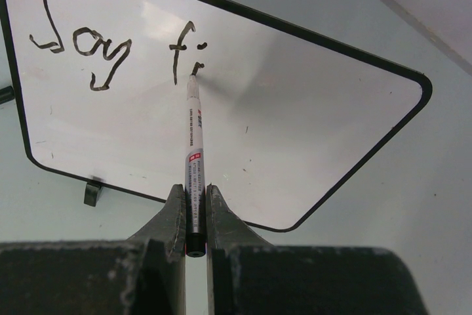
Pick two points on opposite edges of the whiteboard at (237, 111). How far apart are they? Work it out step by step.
Real size ≈ 30.8 cm
Edges: (8, 51), (377, 149)
Size in the image = sqrt((377 - 8)^2 + (149 - 51)^2) = 382 px
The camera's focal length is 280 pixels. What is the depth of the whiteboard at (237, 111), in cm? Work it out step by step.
Distance from the camera = focal length * real size / size in the image = 280 * 30.8 / 382 = 22.6 cm
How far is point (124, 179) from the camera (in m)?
0.300
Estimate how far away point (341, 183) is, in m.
0.268
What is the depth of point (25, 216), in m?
0.308
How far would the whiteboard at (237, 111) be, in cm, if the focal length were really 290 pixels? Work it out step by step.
Distance from the camera = focal length * real size / size in the image = 290 * 30.8 / 382 = 23.4 cm
